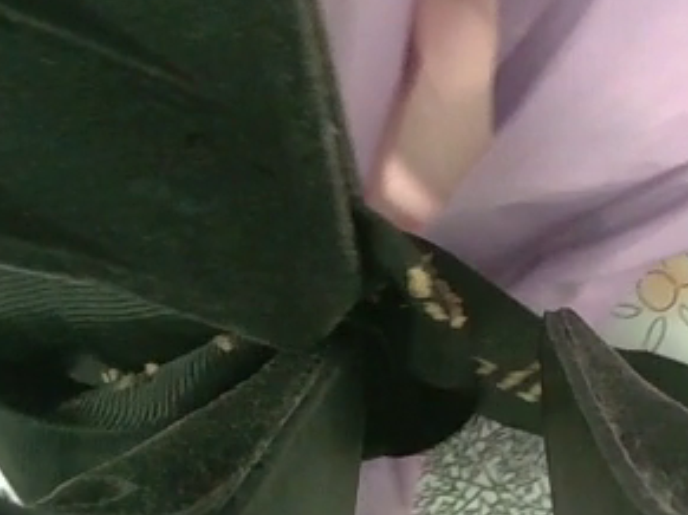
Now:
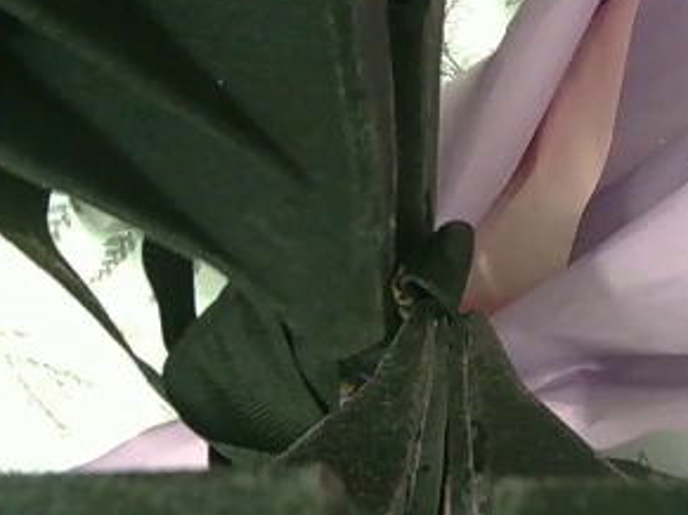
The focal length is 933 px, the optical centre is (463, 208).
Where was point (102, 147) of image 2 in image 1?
moved
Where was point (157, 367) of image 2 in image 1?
out of view
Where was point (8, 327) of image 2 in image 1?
out of view
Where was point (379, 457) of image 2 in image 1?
on the gripper
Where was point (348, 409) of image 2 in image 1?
on the gripper
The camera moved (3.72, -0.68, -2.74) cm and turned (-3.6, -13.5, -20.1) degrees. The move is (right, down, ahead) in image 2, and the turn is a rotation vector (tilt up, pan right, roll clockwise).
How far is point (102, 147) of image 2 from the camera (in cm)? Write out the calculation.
Match in image 1: it moved, so can't triangulate
Depth ~ 12.5 cm
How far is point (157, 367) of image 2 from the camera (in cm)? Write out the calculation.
Match in image 1: out of view, so can't triangulate
Depth ~ 24.3 cm
